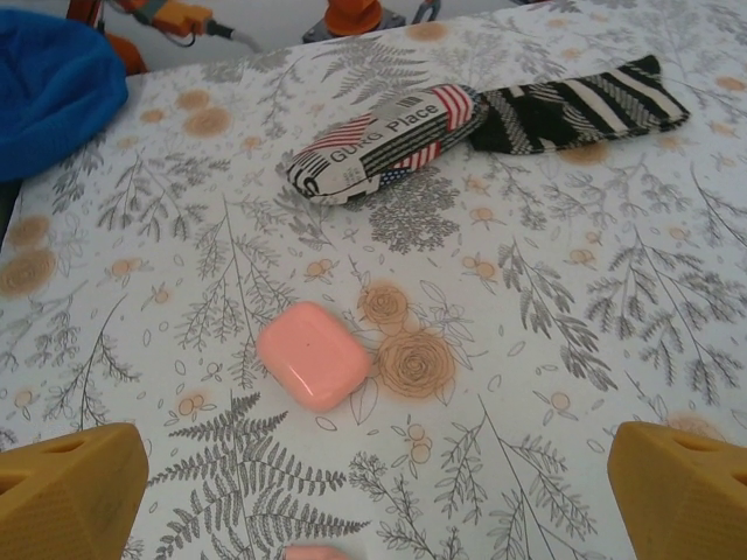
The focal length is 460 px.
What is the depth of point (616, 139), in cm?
34.9
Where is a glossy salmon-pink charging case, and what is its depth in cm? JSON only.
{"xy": [307, 349], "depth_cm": 24.0}
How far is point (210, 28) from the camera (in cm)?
50.3
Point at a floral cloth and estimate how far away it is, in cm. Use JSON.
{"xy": [545, 300], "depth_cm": 27.3}
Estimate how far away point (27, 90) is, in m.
0.41
